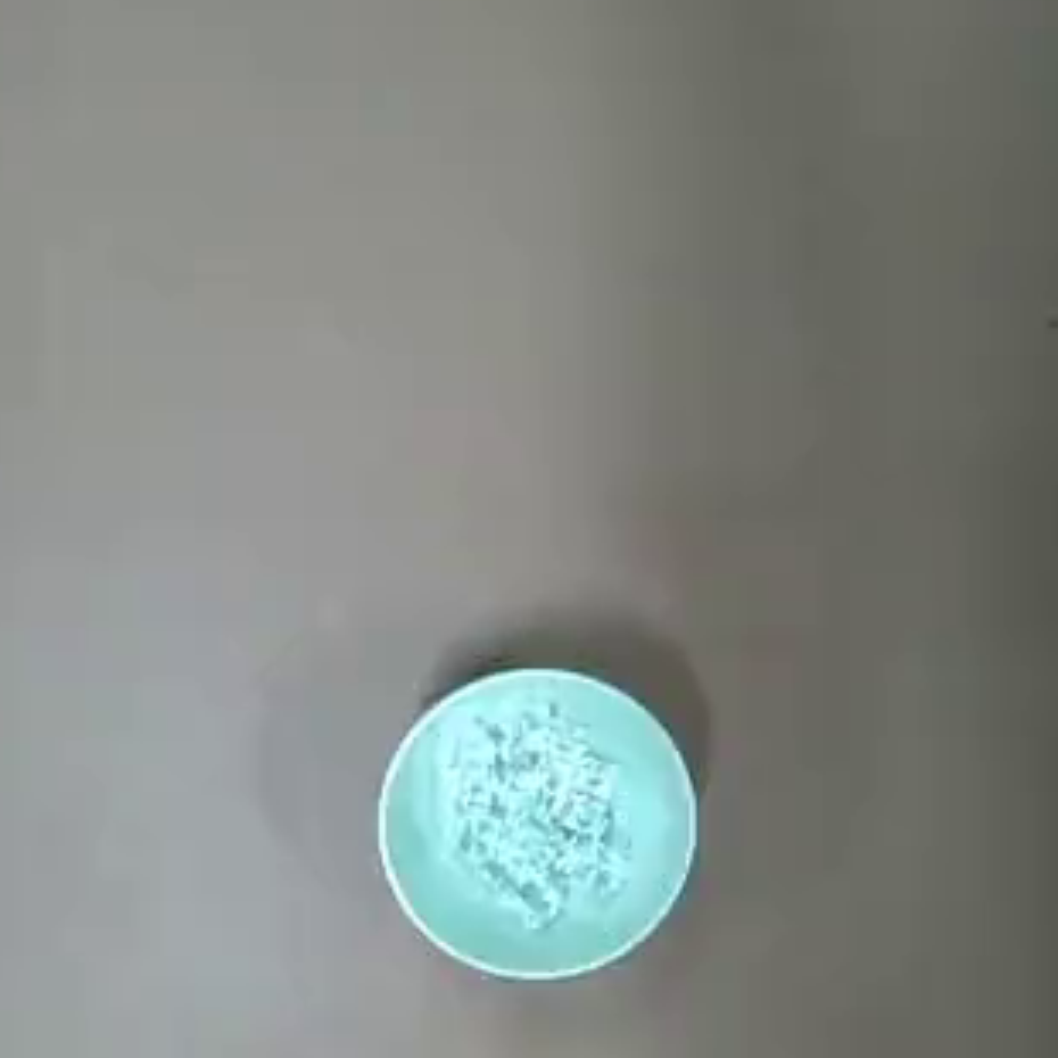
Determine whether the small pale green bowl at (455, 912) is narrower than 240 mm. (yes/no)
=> Yes.
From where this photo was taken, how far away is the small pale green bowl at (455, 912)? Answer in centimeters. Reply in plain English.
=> Along the camera's viewing axis, the small pale green bowl at (455, 912) is 59.0 cm out.
